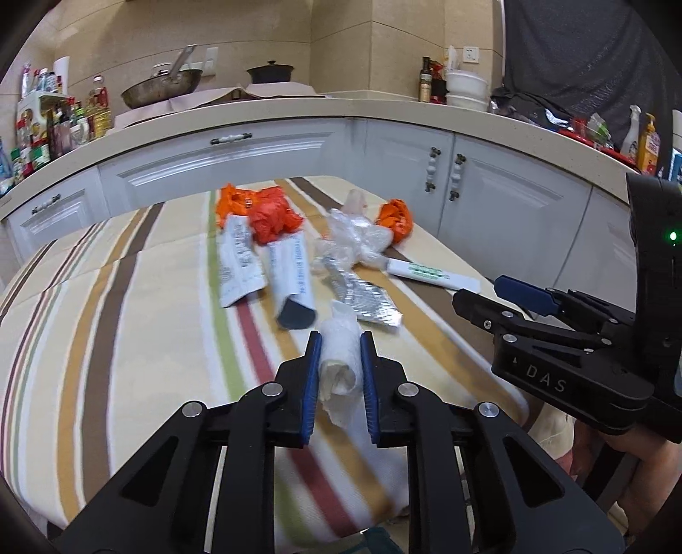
Operator: Say the depth of the spot at pixel 303,198.
Robot: 39.7 centimetres.
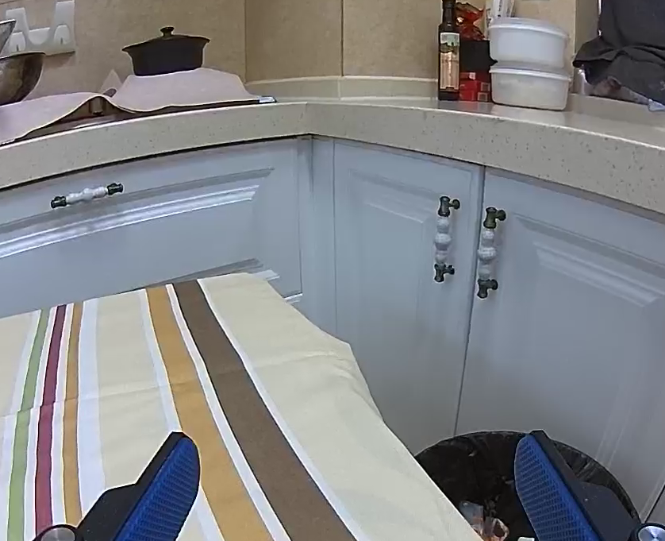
Operator: Say the depth of the spot at pixel 647,41.
Robot: 82.2 centimetres.
